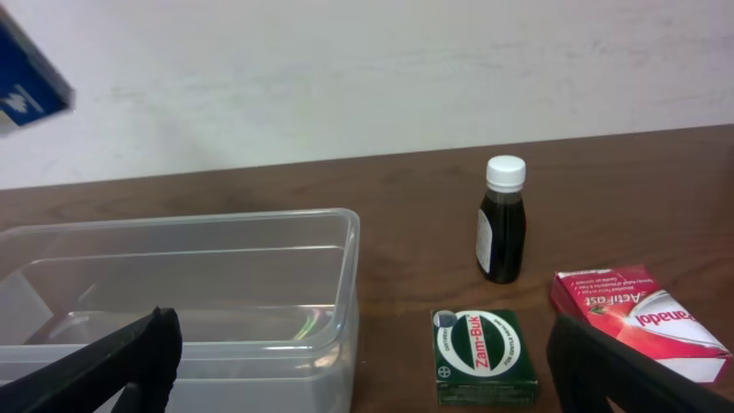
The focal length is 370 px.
1. Which way should the wrist camera pan, left or right, to bring the bottle @ (502,224) to the middle of the image?
right
2. Rotate the picture 90 degrees clockwise: which edge, bottom or top, is the blue box @ (29,80) now closer to?
top
3. Would a person facing the camera need to reach to their left to get the bottle @ (502,224)?
yes
4. For someone being photographed and looking back at this camera, is the container @ (229,287) on their left or right?
right
